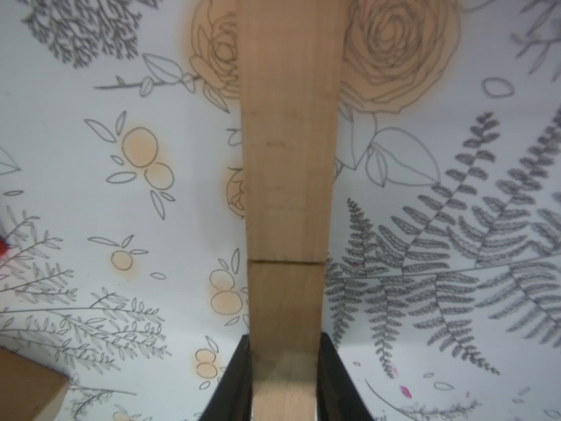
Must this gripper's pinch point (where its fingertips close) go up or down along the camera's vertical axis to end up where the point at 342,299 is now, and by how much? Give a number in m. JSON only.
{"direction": "up", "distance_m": 0.019}

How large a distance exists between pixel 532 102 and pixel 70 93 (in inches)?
5.51

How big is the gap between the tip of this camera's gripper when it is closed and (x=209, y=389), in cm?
4.7

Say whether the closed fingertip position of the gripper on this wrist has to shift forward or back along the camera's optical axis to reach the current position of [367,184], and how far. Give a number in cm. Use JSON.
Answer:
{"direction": "back", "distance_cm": 1.7}

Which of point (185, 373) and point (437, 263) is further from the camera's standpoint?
point (185, 373)

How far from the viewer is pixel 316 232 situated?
0.07 metres

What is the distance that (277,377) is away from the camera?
0.09 meters

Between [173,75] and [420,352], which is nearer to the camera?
[173,75]

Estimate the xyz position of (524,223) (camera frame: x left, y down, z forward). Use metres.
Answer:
(-0.082, 0.004, 0.079)

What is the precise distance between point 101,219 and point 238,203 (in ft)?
0.17

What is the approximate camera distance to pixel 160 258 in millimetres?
91

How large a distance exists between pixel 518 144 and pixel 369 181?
1.77 inches

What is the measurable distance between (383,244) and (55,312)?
0.454ft

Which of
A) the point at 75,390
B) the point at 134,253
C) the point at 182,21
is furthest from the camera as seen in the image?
the point at 75,390

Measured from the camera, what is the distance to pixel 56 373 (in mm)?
112

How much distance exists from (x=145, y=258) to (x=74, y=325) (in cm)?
5.0

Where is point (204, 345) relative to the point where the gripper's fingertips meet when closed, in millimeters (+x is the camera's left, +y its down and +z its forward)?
(34, 4, 8)

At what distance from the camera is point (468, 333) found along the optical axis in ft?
0.31

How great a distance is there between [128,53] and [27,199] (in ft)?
0.21

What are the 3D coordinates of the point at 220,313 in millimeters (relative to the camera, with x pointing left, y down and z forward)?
(25, 40, 97)

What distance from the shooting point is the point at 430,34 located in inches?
2.55

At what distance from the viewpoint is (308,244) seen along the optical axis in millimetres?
70

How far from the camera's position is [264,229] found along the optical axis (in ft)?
0.23

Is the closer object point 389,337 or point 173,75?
point 173,75

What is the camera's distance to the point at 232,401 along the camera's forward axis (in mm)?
62

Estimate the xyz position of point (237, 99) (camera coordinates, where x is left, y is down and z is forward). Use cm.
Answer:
(1.3, -3.2, 7.2)

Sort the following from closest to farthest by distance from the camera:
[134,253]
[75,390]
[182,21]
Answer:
[182,21] → [134,253] → [75,390]
